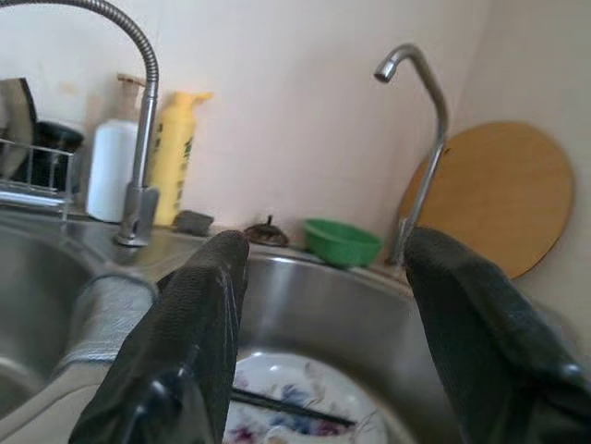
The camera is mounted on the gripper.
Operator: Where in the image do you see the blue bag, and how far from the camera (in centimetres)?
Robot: There isn't a blue bag in this view.
Operator: From the camera's point of view, which is nearer: the surface at (210, 296) or the flowered plate?
Robot: The surface at (210, 296)
Operator: Give me the range from the camera to the surface at (162, 170).
Robot: 51.0 cm
